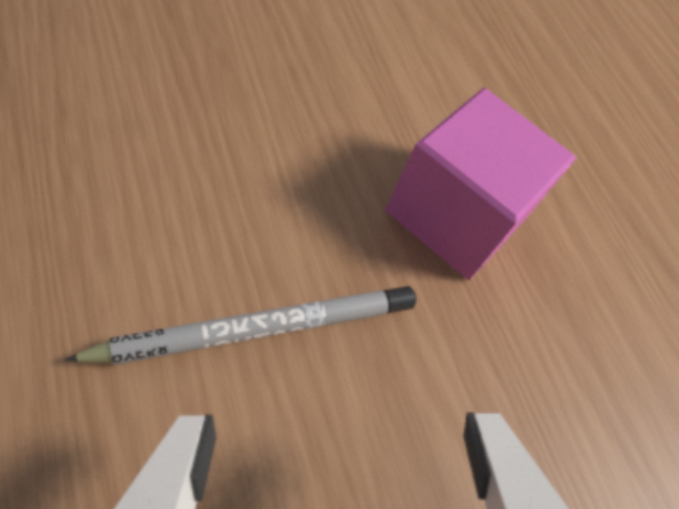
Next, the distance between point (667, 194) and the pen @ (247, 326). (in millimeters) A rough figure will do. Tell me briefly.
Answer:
It comes to 181 mm.
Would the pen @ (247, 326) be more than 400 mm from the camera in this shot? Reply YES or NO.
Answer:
NO
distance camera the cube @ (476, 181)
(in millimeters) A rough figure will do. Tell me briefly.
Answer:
178 mm, roughly.
